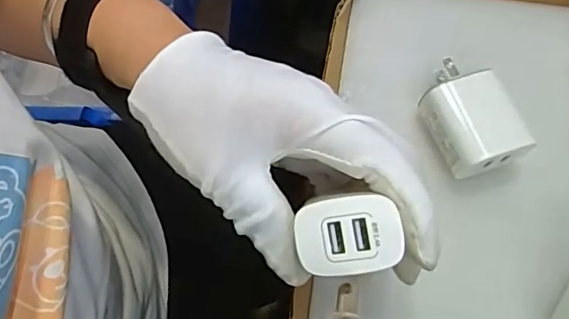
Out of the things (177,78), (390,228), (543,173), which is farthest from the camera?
(543,173)

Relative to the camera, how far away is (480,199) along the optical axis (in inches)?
10.91

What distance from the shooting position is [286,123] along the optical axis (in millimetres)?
200

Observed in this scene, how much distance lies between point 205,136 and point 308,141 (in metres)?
0.04

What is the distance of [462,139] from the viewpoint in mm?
261

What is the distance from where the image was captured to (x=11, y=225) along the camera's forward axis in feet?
0.69

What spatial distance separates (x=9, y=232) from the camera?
0.21 meters

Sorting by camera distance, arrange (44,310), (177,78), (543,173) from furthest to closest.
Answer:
1. (543,173)
2. (44,310)
3. (177,78)

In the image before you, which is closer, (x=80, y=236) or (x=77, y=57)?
(x=77, y=57)

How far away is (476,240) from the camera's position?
0.884ft

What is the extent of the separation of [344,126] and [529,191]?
138 mm

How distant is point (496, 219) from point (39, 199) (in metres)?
0.23

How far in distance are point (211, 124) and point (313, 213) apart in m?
0.05

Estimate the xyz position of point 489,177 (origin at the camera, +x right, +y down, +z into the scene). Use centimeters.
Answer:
(10.9, 1.0, 28.1)

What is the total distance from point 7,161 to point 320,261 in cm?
13.5

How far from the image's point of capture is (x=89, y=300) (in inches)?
11.33

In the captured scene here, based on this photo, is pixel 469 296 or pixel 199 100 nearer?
pixel 199 100

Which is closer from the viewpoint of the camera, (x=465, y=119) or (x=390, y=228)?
(x=390, y=228)

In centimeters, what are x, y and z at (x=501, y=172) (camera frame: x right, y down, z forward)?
(11.6, 0.7, 28.3)

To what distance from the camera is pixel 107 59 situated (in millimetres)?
253

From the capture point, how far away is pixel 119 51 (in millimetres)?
253

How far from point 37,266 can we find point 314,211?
0.15 meters

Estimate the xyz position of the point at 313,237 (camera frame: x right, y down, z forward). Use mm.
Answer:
(11, 30, 195)
